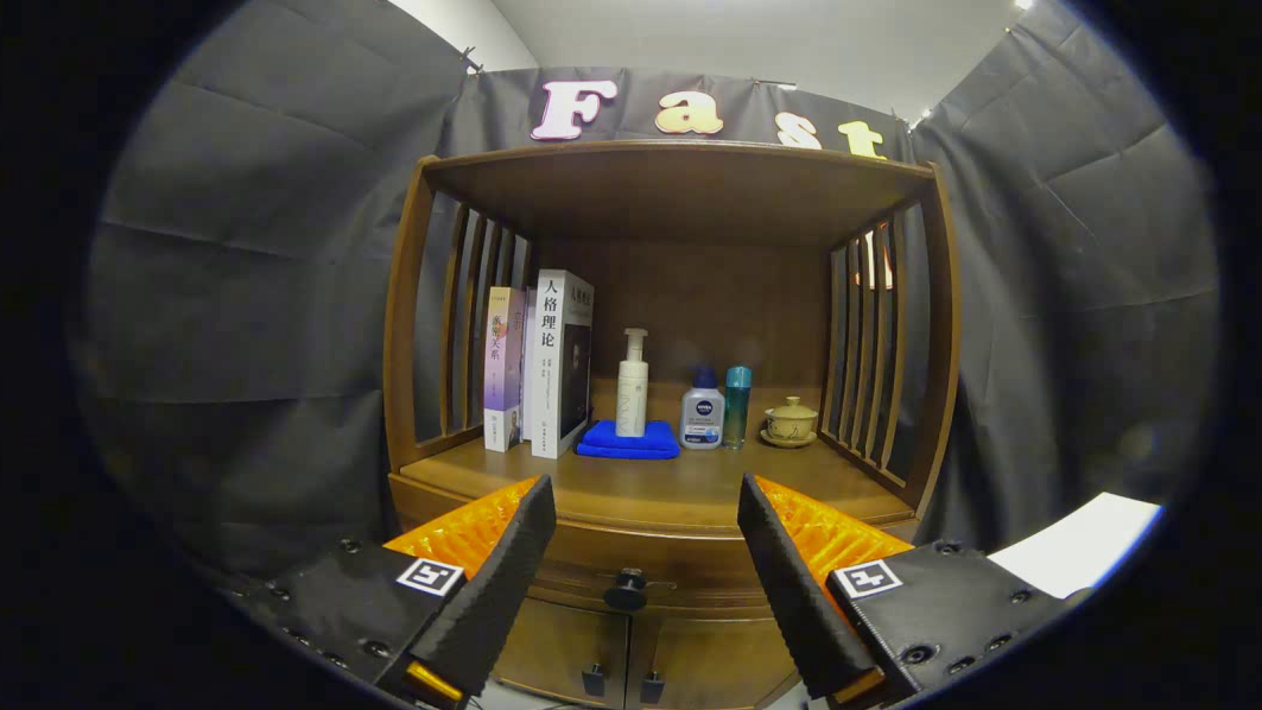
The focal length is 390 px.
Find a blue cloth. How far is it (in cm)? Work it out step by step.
Position in the image: (651, 447)
Edges: (579, 439), (674, 439)
Apparent span = 674 - 579 = 95 px
True span ≈ 12.5 cm
Distance from the camera = focal length · true span / apparent span = 390 · 12.5 / 95 = 51.3 cm
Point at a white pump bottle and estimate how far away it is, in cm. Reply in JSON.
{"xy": [629, 369], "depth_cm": 54.5}
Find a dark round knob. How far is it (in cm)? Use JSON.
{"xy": [625, 595], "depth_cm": 26.3}
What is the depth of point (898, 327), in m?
0.380
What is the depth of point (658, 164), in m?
0.362
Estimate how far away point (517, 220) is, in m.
0.541
